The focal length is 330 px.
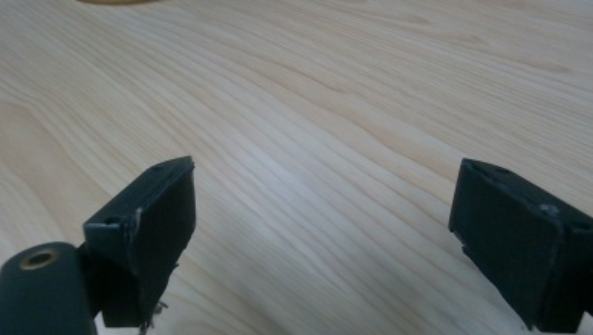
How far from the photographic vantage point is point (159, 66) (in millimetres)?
197

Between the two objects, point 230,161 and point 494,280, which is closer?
point 494,280

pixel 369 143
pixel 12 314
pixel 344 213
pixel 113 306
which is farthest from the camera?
pixel 369 143

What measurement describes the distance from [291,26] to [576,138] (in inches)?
6.71

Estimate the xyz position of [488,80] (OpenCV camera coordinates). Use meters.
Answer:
(0.106, -0.048, 0.184)

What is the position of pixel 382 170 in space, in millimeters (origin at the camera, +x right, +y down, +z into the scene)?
(38, 1, 147)

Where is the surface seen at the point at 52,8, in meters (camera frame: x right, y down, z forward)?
(-0.185, -0.121, 0.244)

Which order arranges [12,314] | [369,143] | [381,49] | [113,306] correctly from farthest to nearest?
[381,49] → [369,143] → [113,306] → [12,314]

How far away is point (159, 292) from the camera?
0.07 m

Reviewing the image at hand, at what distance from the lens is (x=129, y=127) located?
16.6 cm

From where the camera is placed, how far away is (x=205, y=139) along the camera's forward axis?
0.16m

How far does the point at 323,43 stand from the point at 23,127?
173 millimetres

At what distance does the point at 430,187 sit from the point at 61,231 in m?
0.15

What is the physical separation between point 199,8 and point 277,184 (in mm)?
170

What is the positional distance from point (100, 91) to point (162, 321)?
137 millimetres

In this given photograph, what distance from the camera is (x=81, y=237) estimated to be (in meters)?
0.13

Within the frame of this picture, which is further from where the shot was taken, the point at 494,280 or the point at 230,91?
the point at 230,91

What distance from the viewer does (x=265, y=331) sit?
4.25 inches

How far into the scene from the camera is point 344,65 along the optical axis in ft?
0.64

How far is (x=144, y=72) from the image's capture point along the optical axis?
0.634 ft

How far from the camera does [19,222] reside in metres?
0.13

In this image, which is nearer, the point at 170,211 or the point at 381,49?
the point at 170,211

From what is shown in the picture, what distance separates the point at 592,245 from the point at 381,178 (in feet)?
0.28
